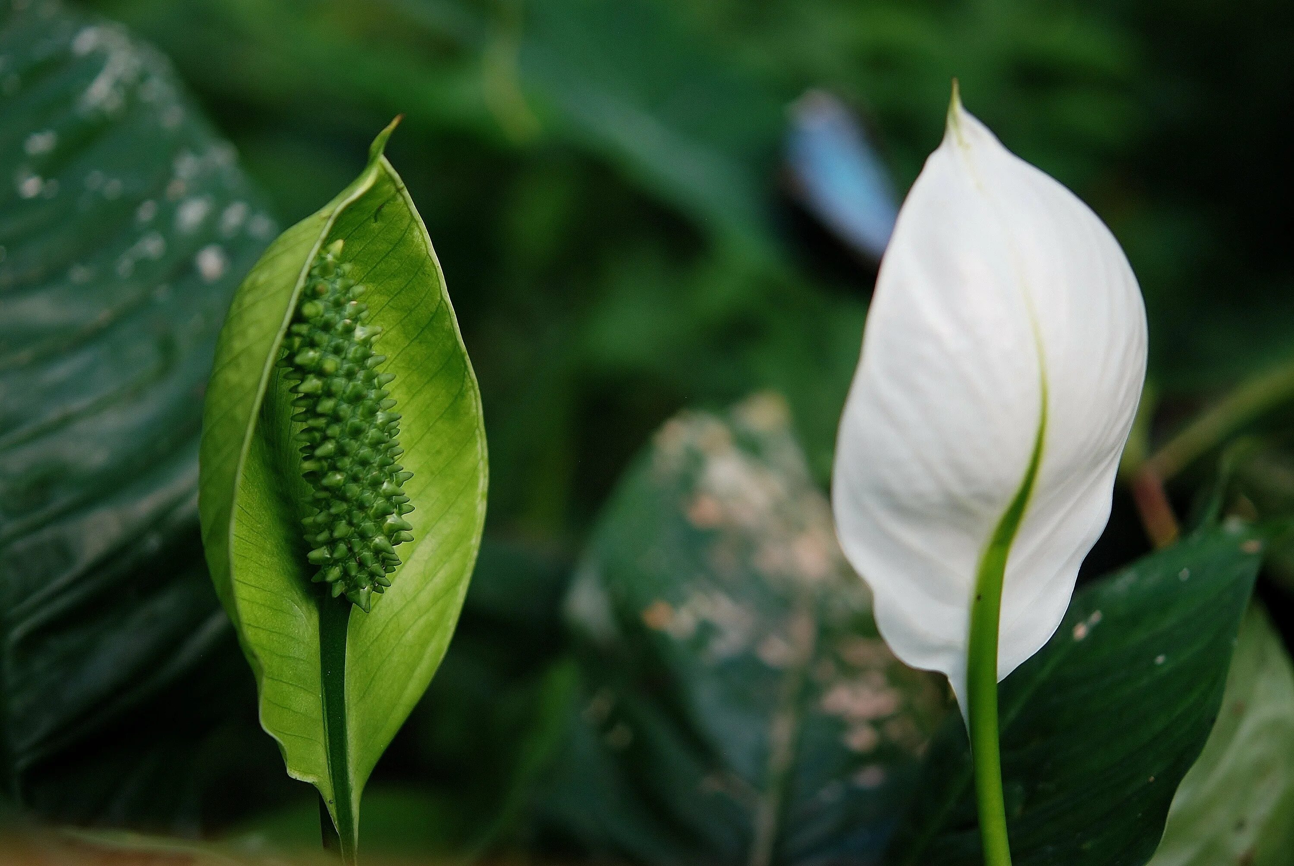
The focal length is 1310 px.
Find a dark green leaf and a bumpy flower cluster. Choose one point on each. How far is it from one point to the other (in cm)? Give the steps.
Dark green leaf: pixel (1100, 716), depth ~ 32.8 cm
Bumpy flower cluster: pixel (344, 435), depth ~ 24.1 cm
Gap across the image ~ 18.3 cm
Depth gap = 32.8 - 24.1 = 8.7 cm
Straight-line distance = sqrt(gap across the image**2 + depth gap**2) = sqrt(18.3**2 + 8.7**2) = 20.3 cm
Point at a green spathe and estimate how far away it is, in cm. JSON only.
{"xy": [272, 492], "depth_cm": 25.2}
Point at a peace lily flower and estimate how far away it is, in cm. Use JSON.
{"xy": [987, 419], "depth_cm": 23.8}
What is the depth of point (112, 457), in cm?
38.9
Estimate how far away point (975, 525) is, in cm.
24.7
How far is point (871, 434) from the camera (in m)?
0.236
